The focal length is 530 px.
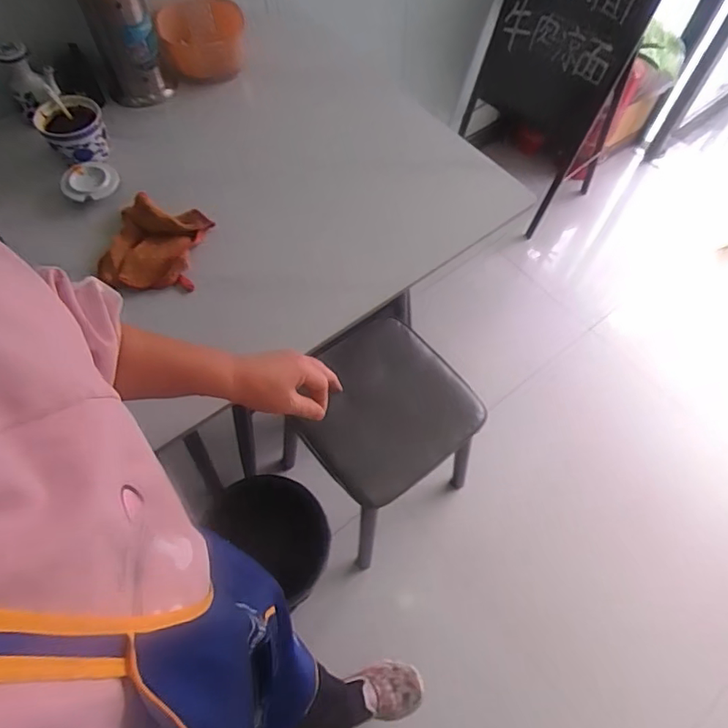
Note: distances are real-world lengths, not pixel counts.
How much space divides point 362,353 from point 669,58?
4.369 ft

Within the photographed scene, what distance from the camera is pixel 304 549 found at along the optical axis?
106.9cm

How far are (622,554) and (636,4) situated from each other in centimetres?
144.3

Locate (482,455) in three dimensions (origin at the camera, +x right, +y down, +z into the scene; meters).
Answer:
(0.382, 0.297, 1.708)

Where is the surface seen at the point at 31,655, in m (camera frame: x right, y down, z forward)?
(-0.123, 0.108, 0.195)

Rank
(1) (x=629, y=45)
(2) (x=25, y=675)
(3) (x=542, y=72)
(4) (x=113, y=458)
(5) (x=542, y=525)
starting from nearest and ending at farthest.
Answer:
1. (2) (x=25, y=675)
2. (4) (x=113, y=458)
3. (1) (x=629, y=45)
4. (3) (x=542, y=72)
5. (5) (x=542, y=525)

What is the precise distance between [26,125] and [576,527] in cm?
169.3

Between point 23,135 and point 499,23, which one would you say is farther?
point 499,23

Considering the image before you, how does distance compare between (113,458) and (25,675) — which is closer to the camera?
(25,675)

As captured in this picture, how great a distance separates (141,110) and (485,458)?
1338 mm

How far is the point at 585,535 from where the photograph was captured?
1.624 m

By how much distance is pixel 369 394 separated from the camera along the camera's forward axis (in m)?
1.016

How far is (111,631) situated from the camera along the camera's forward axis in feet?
0.789

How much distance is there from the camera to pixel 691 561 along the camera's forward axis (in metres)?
1.540

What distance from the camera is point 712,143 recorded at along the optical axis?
206.2 cm

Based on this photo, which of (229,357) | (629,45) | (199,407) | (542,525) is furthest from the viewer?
(542,525)

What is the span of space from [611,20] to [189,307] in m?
1.217

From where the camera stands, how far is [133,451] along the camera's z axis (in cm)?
28.9

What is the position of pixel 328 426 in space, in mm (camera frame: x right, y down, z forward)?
(-67, 118, 999)

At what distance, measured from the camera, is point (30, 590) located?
19.7cm

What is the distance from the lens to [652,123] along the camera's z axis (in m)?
1.755

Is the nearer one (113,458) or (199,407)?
(113,458)

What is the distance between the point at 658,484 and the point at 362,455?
1.083 meters
